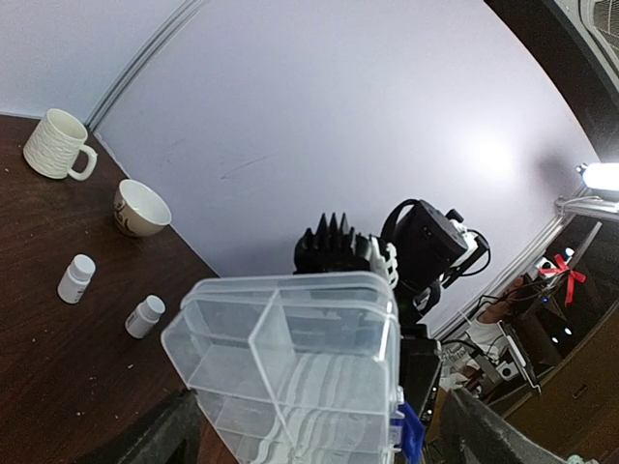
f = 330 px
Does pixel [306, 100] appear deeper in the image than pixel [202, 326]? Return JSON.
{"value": true}
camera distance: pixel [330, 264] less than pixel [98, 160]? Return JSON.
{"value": true}
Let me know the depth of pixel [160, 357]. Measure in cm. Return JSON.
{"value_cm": 38}
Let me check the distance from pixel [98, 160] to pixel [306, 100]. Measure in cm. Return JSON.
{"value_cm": 48}
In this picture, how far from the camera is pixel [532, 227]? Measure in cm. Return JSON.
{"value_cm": 70}
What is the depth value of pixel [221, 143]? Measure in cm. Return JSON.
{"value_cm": 70}
